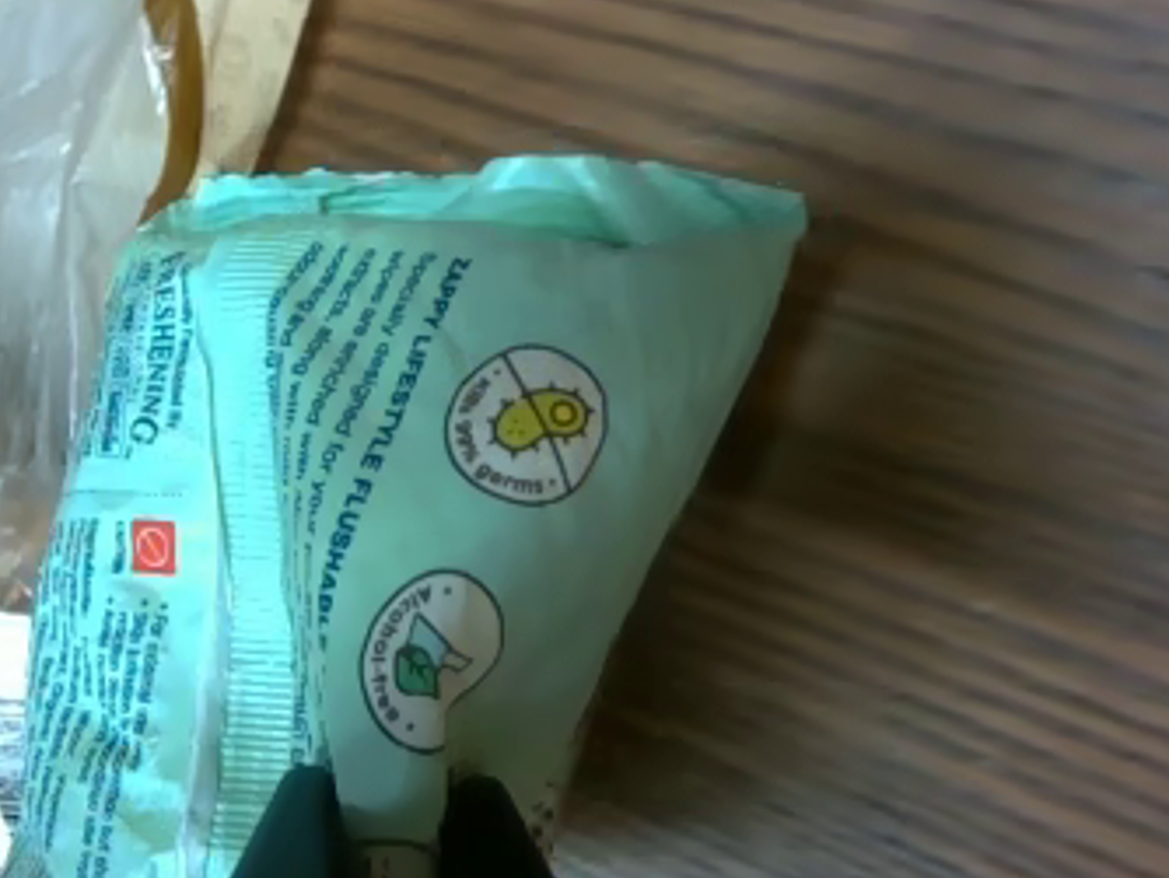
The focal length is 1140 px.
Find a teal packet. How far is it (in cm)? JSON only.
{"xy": [428, 358], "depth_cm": 9.6}
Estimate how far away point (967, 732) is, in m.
0.129
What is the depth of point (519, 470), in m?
0.095
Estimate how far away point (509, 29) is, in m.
0.142
